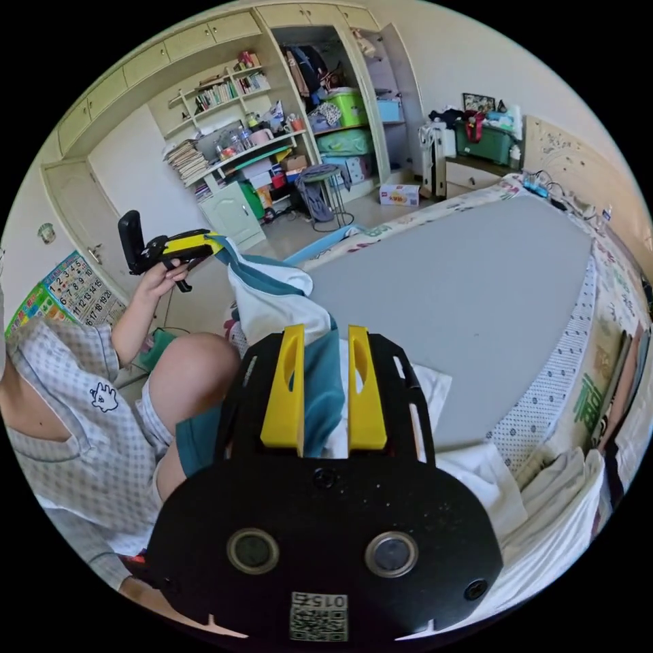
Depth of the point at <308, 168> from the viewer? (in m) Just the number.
1.339
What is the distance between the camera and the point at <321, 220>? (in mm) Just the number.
1837
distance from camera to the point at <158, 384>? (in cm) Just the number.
29.5
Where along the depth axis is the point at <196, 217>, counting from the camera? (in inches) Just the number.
74.0
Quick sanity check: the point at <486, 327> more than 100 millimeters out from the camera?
Yep
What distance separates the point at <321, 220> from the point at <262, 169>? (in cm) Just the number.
99.7
